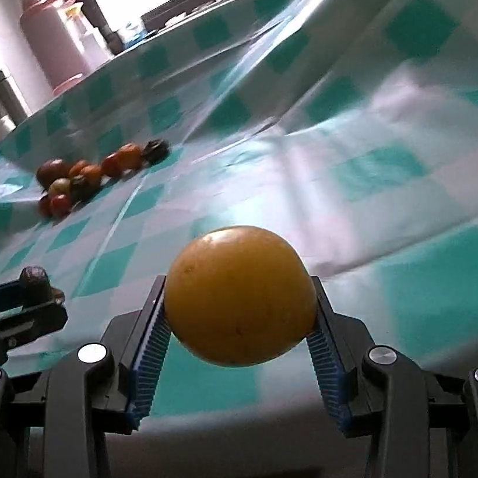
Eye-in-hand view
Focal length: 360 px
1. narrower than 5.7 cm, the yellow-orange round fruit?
Yes.
